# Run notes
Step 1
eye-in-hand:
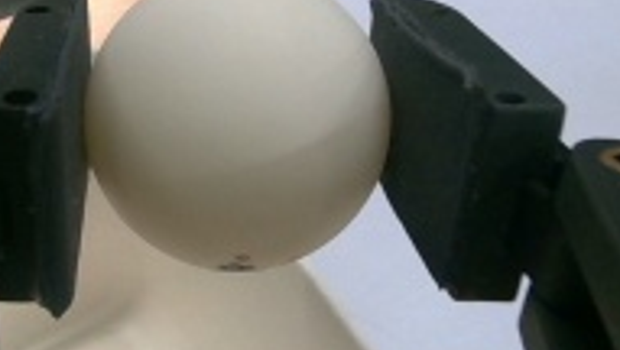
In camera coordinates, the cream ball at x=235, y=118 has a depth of 9.7 centimeters.
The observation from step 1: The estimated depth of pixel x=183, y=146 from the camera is 9.7 centimeters.
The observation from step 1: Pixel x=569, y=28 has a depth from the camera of 45.6 centimeters.
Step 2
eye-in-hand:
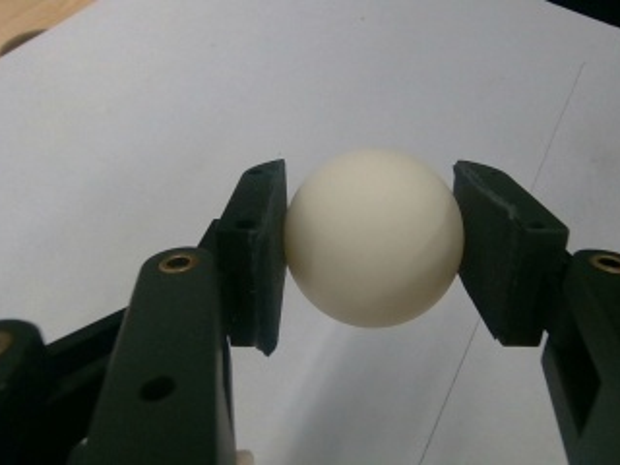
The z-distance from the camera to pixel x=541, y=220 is 8.0 centimeters.
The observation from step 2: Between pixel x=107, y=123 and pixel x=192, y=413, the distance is 22.3 centimeters.
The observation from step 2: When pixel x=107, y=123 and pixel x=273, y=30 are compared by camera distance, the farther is pixel x=273, y=30.
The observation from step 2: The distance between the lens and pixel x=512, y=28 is 30.4 centimeters.
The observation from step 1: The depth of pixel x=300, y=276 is 17.3 centimeters.
